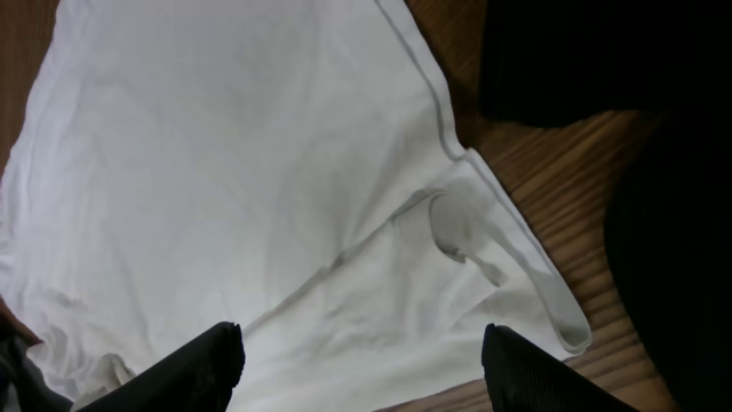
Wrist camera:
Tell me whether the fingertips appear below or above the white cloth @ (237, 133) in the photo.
below
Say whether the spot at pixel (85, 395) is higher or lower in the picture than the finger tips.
lower
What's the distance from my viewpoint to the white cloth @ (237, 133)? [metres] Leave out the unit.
0.219
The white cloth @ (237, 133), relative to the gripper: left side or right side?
left
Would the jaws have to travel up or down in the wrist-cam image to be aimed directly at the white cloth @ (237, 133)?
up
